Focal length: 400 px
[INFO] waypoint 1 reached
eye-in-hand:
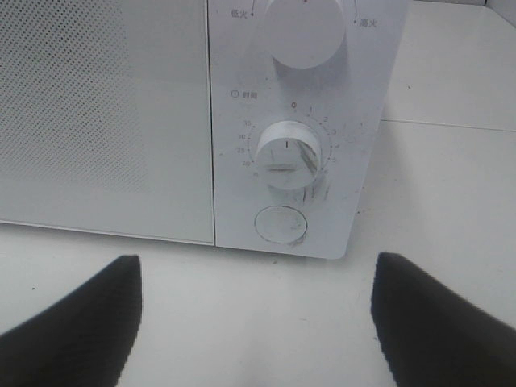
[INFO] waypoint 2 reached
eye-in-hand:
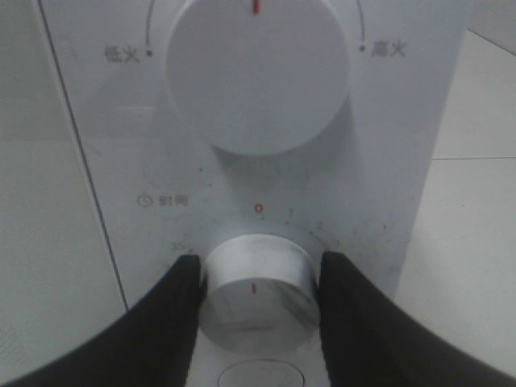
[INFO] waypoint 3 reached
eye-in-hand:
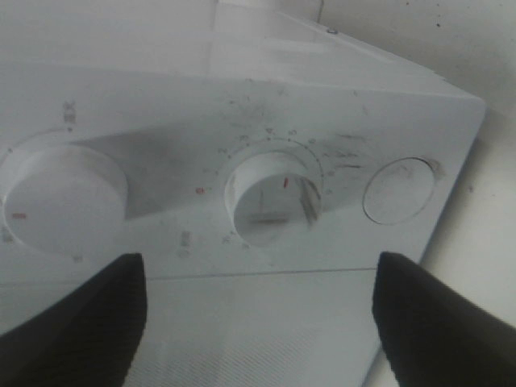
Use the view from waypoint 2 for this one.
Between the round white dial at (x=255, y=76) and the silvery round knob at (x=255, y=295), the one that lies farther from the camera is the silvery round knob.
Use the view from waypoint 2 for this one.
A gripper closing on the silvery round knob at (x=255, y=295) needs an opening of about 3.1 centimeters.
